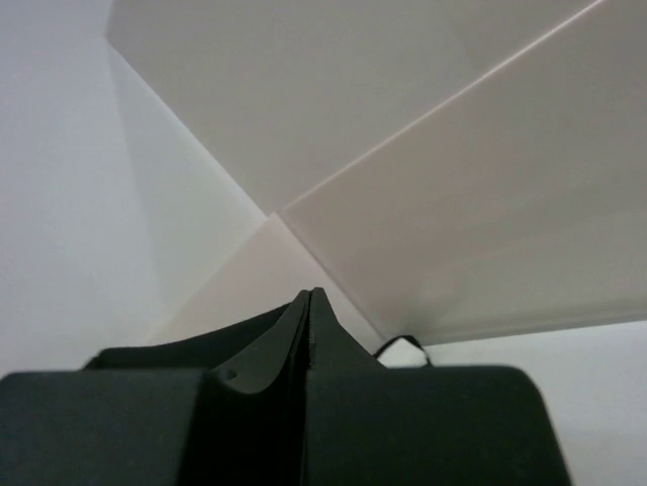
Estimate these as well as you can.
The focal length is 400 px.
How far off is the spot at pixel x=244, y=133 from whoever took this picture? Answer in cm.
102.9 centimeters.
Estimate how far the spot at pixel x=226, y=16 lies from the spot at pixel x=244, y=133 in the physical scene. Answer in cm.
27.7 centimeters.
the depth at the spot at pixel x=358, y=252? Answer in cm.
108.5 centimeters.
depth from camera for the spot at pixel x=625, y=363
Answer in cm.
69.9 centimeters.
